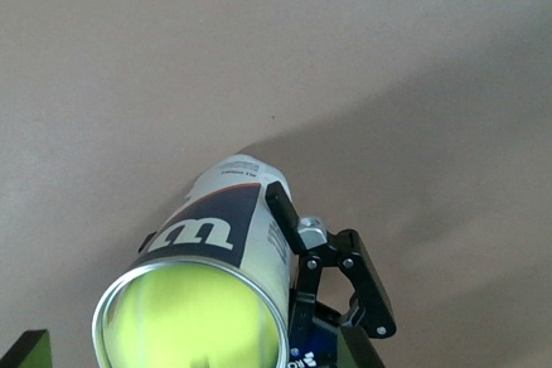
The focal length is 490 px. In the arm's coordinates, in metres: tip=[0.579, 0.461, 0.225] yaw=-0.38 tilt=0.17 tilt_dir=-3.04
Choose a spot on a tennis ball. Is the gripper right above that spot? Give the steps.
Tennis ball: at (192, 339)
Where the gripper would land: (215, 280)
Error right in the image ≈ -0.009 m
Error up in the image ≈ -0.025 m
Image right, in the arm's axes = (cos(yaw), sin(yaw)) = (cos(-0.38), sin(-0.38)) = (0.929, -0.371)
Image up, in the arm's axes = (-sin(yaw), cos(yaw)) = (0.371, 0.929)
Move = error right × image right + error up × image up = -0.009 × (0.929, -0.371) + (-0.025) × (0.371, 0.929) = (-0.018, -0.020) m
New position = tip + move = (0.579, 0.461) + (-0.018, -0.020) = (0.561, 0.441) m
Length of the move = √((-0.018)² + (-0.020)²) = 0.027 m
Lined up (within 0.02 m)? 0.027 ≥ 0.02, so no
